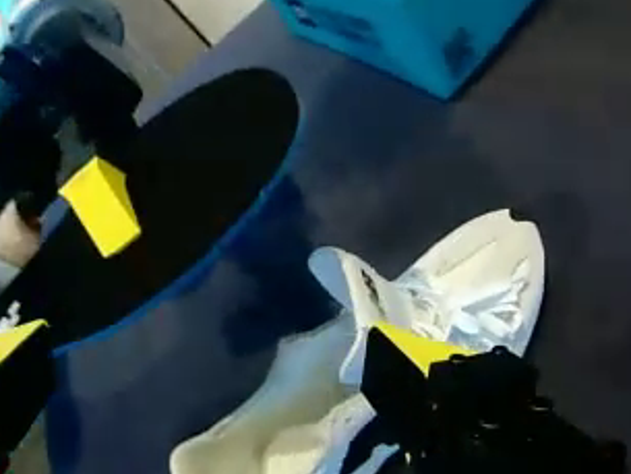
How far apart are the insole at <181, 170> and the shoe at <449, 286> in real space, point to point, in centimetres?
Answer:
18.0
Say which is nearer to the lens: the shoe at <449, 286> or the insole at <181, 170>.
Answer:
insole
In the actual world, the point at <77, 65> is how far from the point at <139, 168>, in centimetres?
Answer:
7.6
